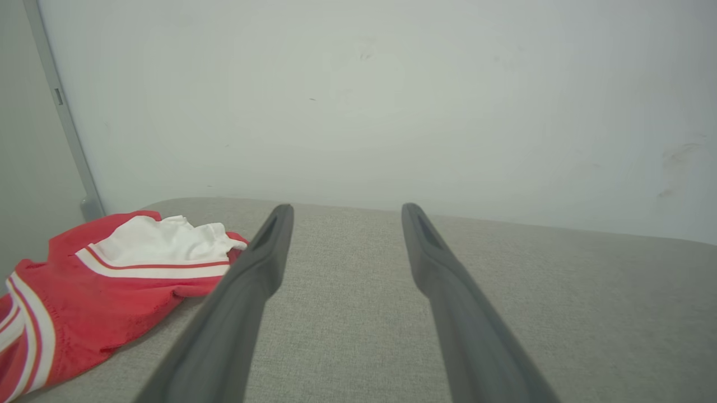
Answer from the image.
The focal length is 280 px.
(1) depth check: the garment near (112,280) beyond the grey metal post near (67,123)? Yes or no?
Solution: No
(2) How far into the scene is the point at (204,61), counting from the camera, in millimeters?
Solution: Roughly 575 mm
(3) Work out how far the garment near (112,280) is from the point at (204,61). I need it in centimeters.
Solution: Roughly 49.6 cm
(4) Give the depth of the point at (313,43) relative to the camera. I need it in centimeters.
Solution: Roughly 54.6 cm
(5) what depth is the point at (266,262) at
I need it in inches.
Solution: Roughly 3.1 in
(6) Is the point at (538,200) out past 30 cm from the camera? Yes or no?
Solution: Yes
